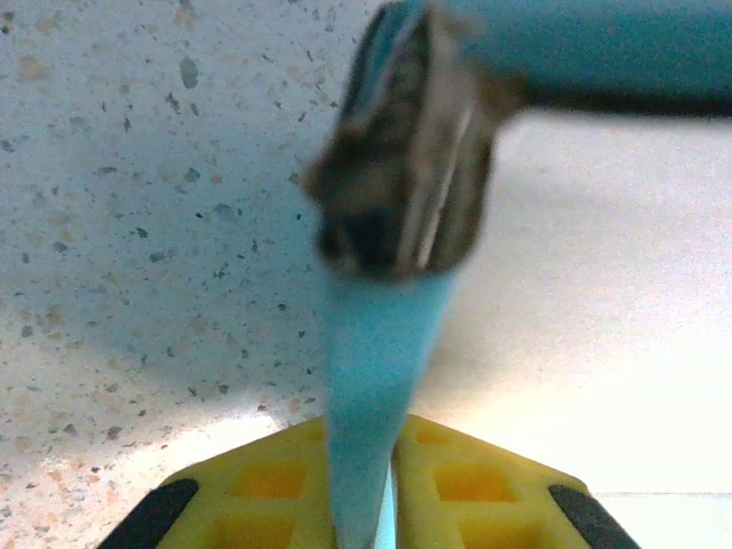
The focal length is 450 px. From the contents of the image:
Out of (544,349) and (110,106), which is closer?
(110,106)

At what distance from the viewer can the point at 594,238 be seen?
123 millimetres

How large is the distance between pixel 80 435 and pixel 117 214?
0.157ft

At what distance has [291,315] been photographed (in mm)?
107

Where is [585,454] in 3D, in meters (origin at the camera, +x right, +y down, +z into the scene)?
(0.072, 0.059, 0.144)

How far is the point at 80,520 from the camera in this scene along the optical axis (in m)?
0.10

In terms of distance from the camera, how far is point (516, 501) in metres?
0.06

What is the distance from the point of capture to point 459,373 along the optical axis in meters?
0.13

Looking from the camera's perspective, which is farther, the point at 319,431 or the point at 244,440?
the point at 244,440

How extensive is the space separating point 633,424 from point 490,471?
0.334ft

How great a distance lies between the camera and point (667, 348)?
0.14 meters

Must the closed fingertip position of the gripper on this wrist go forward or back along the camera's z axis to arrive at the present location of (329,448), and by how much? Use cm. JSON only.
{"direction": "back", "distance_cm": 2.1}

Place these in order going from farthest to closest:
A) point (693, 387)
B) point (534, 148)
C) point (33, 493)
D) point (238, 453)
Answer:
1. point (693, 387)
2. point (534, 148)
3. point (33, 493)
4. point (238, 453)

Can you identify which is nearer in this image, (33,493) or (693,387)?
(33,493)

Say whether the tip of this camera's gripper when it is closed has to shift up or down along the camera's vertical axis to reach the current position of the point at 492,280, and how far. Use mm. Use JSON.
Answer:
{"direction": "up", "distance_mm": 32}

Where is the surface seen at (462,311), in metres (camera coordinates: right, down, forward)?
(0.026, 0.010, 0.121)

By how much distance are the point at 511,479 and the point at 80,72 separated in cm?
10.1

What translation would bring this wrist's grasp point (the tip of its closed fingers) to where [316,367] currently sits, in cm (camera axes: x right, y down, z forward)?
(-1.4, -1.1, 1.9)

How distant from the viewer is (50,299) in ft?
0.28

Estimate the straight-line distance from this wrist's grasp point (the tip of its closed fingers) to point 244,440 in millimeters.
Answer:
35

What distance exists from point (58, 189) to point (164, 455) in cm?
6.2

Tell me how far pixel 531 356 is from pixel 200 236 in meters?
0.10

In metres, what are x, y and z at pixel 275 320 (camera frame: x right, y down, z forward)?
(-0.021, 0.011, 0.105)

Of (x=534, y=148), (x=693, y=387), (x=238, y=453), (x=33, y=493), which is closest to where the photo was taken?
(x=238, y=453)

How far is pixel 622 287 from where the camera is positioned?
0.419 feet

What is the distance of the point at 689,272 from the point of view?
0.13m
